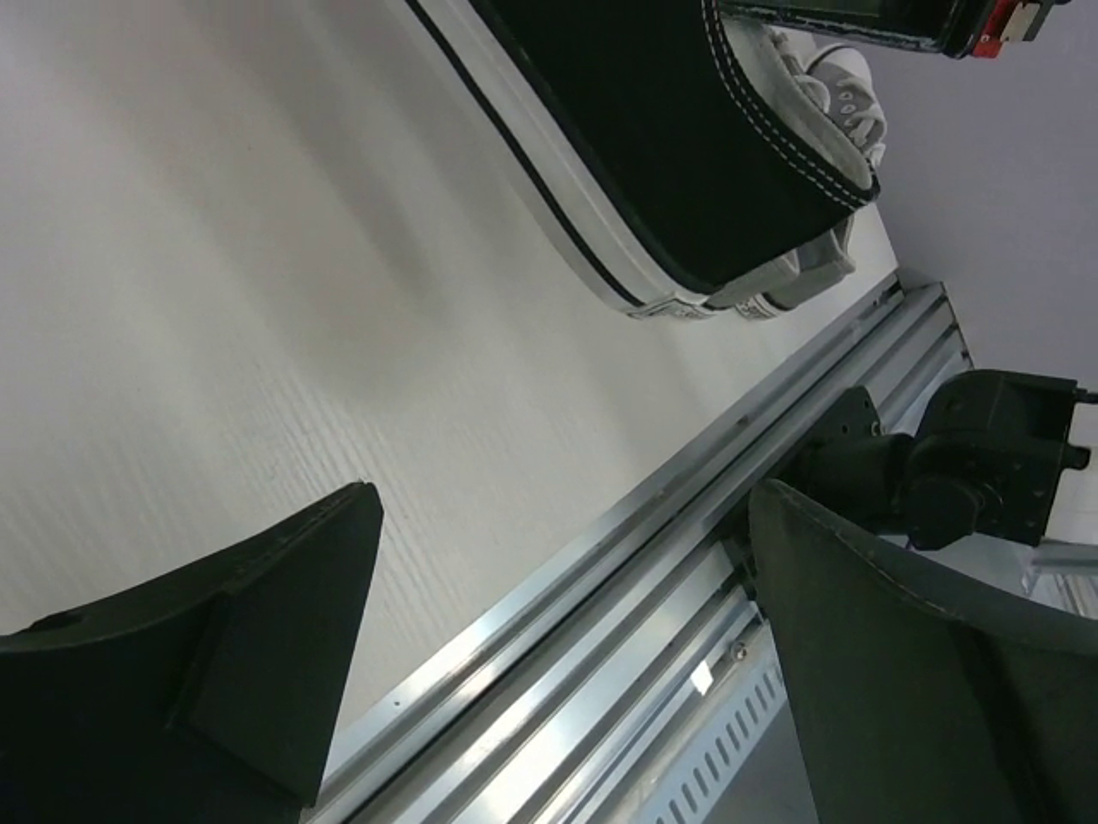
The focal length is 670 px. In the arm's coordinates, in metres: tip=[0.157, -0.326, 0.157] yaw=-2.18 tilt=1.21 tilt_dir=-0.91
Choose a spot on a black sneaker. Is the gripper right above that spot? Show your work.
Black sneaker: pixel (680, 162)
Going straight down, the gripper lands at: (336, 530)
Offset right in the image ≈ 0.031 m
Offset up in the image ≈ 0.091 m
Image right, in the arm's axes = (cos(yaw), sin(yaw)) = (cos(-2.18), sin(-2.18)) = (-0.572, -0.820)
Image up, in the arm's axes = (-sin(yaw), cos(yaw)) = (0.820, -0.572)
Move = offset right × image right + offset up × image up = 0.031 × (-0.572, -0.820) + 0.091 × (0.820, -0.572) = (0.057, -0.077) m
Goal = tip + move = (0.157, -0.326) + (0.057, -0.077) = (0.214, -0.403) m
Distance to move = √(0.057² + (-0.077)²) = 0.096 m
Lined up (within 0.02 m)? 0.096 ≥ 0.02, so no
